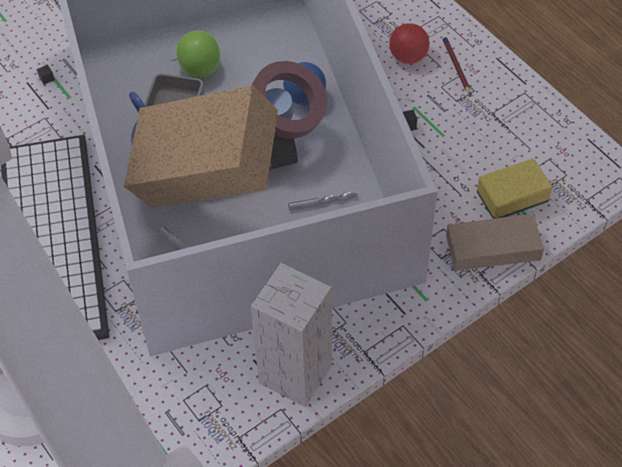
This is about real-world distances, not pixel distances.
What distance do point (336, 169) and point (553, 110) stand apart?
1.174 ft

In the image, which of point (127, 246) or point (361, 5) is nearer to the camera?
point (127, 246)

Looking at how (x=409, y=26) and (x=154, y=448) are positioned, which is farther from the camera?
(x=409, y=26)

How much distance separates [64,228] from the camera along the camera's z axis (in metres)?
1.743

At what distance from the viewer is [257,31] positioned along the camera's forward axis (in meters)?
1.973

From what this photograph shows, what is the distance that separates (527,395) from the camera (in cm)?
249.2

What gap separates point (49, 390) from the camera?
36.78 inches

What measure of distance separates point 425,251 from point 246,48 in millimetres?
524

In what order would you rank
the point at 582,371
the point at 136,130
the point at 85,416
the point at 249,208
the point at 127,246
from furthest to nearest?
1. the point at 582,371
2. the point at 249,208
3. the point at 136,130
4. the point at 127,246
5. the point at 85,416

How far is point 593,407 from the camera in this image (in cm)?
247.5

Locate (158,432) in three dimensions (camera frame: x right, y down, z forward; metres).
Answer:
(-0.200, 0.261, 1.580)

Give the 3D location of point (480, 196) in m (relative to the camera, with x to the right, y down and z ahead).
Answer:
(0.250, -0.055, 1.780)

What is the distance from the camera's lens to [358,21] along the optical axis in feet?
5.530

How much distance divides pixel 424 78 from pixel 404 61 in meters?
0.042

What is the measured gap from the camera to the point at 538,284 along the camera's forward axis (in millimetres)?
2642

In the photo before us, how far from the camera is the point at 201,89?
1868mm

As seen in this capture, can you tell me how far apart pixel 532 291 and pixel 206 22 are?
40.85 inches
